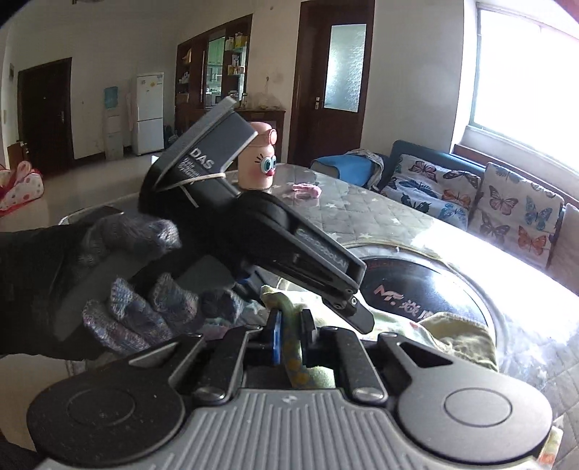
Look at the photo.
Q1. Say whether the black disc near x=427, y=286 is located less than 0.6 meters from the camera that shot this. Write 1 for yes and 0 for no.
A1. 1

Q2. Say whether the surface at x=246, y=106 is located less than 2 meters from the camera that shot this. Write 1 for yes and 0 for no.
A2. 0

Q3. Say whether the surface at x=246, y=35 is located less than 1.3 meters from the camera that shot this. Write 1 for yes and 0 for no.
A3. 0

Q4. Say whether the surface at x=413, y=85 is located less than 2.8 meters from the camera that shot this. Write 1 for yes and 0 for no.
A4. 1

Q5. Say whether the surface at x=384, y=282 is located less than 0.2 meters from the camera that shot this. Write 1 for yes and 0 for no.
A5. 0

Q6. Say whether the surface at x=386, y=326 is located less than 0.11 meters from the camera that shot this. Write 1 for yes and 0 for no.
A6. 0

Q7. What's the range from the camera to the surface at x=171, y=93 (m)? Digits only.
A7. 4.11

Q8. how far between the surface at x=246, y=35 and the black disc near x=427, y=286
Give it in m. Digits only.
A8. 3.80

